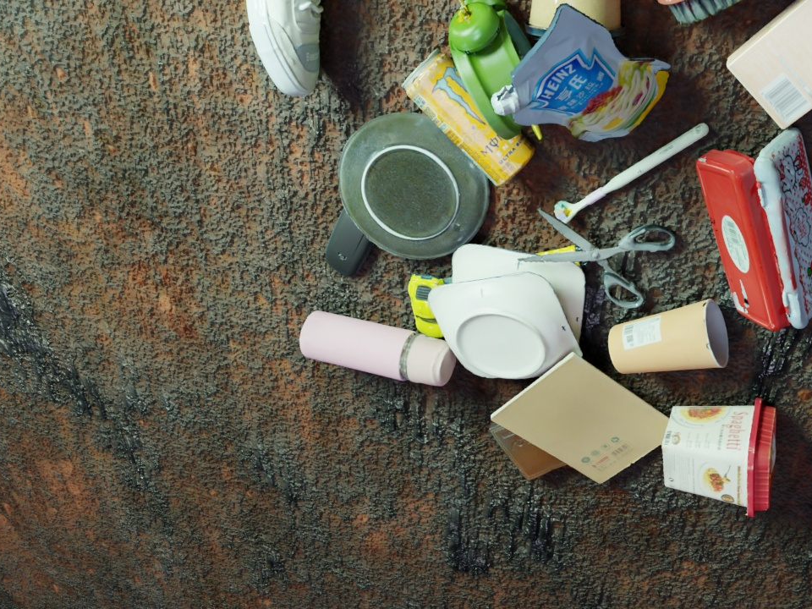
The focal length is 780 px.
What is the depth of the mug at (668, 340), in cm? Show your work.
Edge pixels: (607, 342), (728, 334)
Physical span: about 13.9 cm
Span in the image = sqrt((728 - 607)^2 + (342 - 334)^2) = 121 px
Distance from the camera = focal length * physical span / span in the image = 780 * 13.9 / 121 = 89.6 cm
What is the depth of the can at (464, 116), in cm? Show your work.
Edge pixels: (418, 65), (519, 171)
Physical span: about 15.3 cm
Span in the image = sqrt((519 - 418)^2 + (171 - 65)^2) = 146 px
Distance from the camera = focal length * physical span / span in the image = 780 * 15.3 / 146 = 81.7 cm
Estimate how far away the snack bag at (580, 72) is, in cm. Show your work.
Edge pixels: (526, 53), (640, 123)
Physical span: about 12.0 cm
Span in the image = sqrt((640 - 526)^2 + (123 - 53)^2) = 134 px
Distance from the camera = focal length * physical span / span in the image = 780 * 12.0 / 134 = 69.9 cm
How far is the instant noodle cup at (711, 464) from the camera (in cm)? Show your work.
Edge pixels: (757, 398), (757, 511)
Physical span: about 13.7 cm
Span in the image = 511 - 398 = 113 px
Distance from the camera = focal length * physical span / span in the image = 780 * 13.7 / 113 = 94.6 cm
